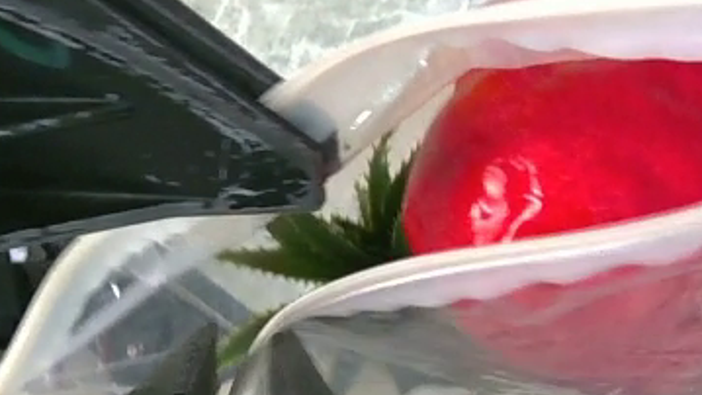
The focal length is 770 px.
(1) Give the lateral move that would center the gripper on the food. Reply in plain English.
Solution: Estimate: 5.7 centimeters to the right.
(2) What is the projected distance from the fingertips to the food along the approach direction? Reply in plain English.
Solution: 2.5 centimeters more.
